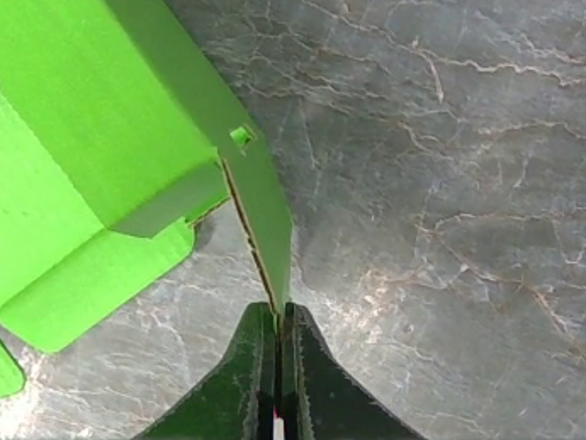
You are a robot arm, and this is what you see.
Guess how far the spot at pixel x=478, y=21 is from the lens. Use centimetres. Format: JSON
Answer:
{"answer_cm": 17.0}
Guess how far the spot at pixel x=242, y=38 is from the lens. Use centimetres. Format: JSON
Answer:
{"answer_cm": 18.2}
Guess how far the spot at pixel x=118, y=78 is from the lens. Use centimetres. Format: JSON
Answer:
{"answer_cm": 10.9}
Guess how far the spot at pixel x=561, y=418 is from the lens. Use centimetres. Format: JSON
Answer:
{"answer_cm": 19.9}
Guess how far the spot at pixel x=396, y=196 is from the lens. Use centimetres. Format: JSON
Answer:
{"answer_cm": 18.8}
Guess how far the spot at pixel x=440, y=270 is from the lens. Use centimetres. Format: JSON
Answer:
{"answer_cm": 19.2}
